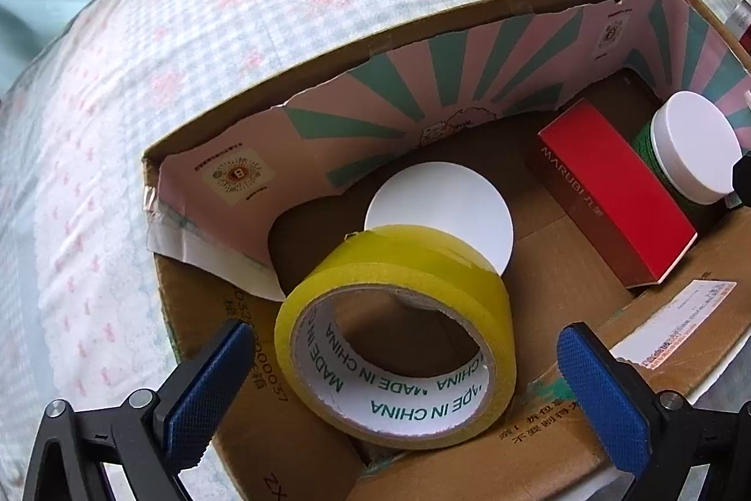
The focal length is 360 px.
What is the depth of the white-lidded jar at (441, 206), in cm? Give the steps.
Real span ≈ 6.5 cm
Edge pixels: (381, 186), (513, 230)
Apparent span = √((513 - 381)² + (230 - 186)²) = 139 px
Distance = focal length × real span / apparent span = 360 × 6.5 / 139 = 16.8 cm
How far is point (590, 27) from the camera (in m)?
0.15
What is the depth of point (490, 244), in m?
0.16
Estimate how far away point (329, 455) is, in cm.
13.6
